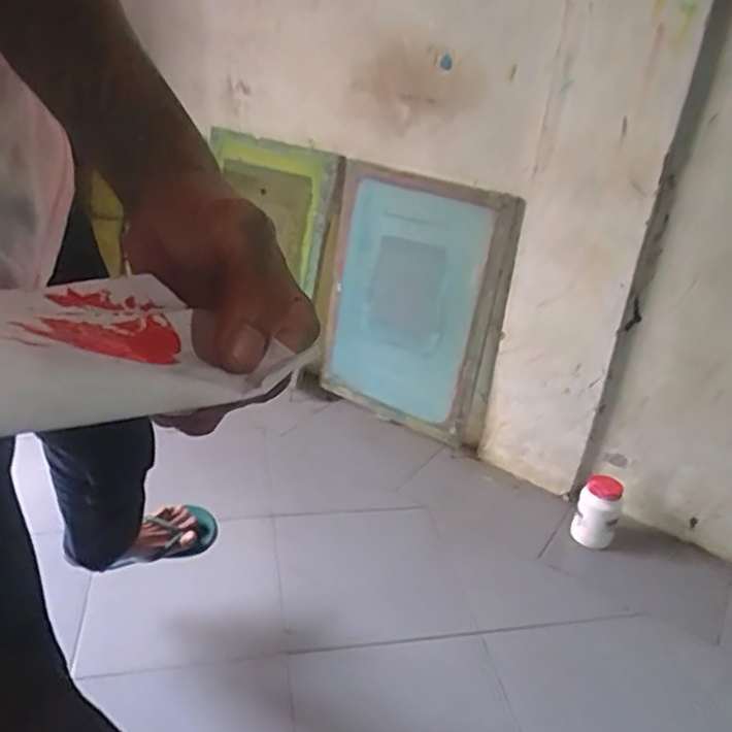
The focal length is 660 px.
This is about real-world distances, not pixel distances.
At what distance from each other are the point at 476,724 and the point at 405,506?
2.202 feet

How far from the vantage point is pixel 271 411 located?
6.741 feet

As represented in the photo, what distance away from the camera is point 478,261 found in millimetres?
1672

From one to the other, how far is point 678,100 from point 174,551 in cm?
129.0

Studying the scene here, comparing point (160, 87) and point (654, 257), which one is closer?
point (160, 87)

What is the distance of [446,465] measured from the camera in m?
1.965

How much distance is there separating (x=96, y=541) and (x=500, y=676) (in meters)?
0.836

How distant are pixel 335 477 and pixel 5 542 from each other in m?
1.331

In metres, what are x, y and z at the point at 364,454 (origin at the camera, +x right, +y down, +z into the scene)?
(-0.005, 0.263, 1.969)

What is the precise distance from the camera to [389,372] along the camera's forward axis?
194.2 centimetres

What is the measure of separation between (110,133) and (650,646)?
1501mm

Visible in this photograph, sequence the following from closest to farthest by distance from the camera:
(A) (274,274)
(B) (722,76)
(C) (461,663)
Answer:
1. (A) (274,274)
2. (B) (722,76)
3. (C) (461,663)

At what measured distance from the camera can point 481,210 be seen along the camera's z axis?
161.9 cm

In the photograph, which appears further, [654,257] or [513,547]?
[513,547]

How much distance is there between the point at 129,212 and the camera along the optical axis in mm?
303

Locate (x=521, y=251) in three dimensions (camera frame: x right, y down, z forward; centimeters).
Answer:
(37.2, -27.6, 158.3)

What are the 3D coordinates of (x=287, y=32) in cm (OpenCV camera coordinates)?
(-21.7, -91.8, 181.6)

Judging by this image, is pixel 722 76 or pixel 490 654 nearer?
pixel 722 76

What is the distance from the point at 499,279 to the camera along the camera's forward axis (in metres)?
1.665

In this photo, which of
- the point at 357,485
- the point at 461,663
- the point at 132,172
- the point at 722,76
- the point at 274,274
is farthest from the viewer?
the point at 357,485

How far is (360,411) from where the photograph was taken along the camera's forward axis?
207.2 centimetres

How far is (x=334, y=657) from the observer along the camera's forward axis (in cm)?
137.3

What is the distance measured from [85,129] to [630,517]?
1713 millimetres
